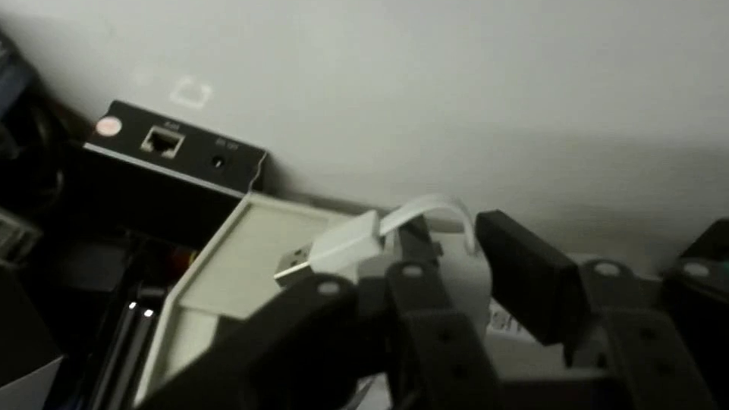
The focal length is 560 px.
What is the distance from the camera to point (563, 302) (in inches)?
4.17

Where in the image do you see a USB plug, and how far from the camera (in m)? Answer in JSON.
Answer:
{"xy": [346, 243], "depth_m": 0.158}

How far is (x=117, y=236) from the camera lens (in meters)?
0.300

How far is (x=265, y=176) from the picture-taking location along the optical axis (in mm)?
270

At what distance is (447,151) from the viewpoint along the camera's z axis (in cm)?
22.7

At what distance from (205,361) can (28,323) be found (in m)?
0.220

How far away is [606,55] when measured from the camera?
17.8 centimetres

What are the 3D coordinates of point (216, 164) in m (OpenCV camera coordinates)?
(-0.065, -0.018, 0.246)

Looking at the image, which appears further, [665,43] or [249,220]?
[249,220]

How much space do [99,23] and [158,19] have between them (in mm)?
28

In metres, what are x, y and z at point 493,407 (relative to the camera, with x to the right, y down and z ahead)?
(0.018, 0.028, 0.076)

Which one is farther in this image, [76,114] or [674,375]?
[76,114]

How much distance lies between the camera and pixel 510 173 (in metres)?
0.227

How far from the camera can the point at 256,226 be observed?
21.8 centimetres

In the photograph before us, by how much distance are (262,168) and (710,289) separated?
187 mm

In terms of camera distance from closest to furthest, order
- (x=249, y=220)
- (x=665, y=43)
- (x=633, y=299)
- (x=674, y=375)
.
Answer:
1. (x=674, y=375)
2. (x=633, y=299)
3. (x=665, y=43)
4. (x=249, y=220)

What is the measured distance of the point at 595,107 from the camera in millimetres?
193

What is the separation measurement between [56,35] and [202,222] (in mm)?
96
